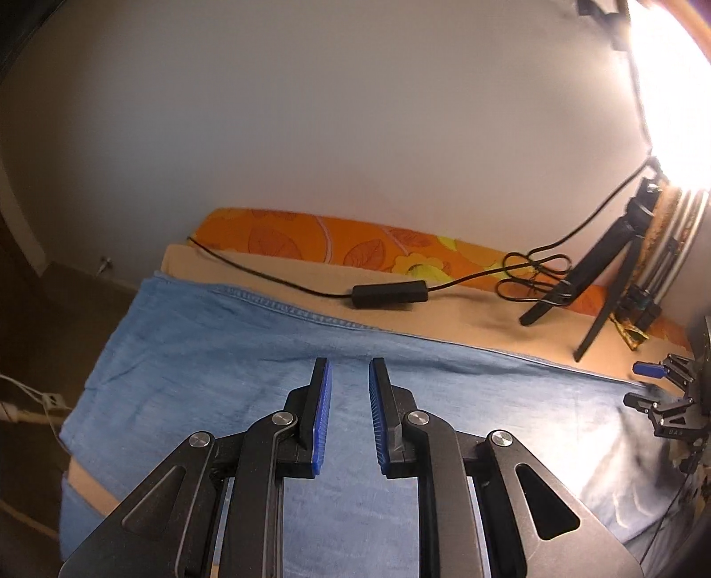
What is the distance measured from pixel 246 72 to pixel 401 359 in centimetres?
34.4

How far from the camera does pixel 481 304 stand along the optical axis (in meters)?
0.259

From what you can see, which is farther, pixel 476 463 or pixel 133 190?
pixel 133 190

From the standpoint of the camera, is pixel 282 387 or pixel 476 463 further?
pixel 282 387

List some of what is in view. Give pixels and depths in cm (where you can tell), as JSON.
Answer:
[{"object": "inline box", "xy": [391, 295], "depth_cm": 25.0}, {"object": "bright ring light", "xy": [676, 89]}, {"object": "beige blanket", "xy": [467, 325], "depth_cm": 24.3}, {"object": "orange leaf-print sheet", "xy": [338, 240], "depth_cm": 32.2}]

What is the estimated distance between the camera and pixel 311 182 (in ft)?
1.054

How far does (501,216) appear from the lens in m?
0.296

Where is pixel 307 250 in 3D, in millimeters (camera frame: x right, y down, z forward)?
(-52, -51, 308)

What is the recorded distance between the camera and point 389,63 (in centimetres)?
19.6

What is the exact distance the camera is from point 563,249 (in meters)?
0.282

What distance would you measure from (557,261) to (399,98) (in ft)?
0.928

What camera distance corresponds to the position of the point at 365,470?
0.536 feet

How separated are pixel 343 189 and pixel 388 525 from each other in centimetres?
34.5

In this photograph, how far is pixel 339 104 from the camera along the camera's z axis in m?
0.241

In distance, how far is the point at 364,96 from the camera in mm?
230

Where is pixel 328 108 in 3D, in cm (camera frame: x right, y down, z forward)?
(-2.6, -20.2, 24.6)

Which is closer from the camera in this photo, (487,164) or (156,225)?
(487,164)

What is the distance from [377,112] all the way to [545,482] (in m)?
0.313
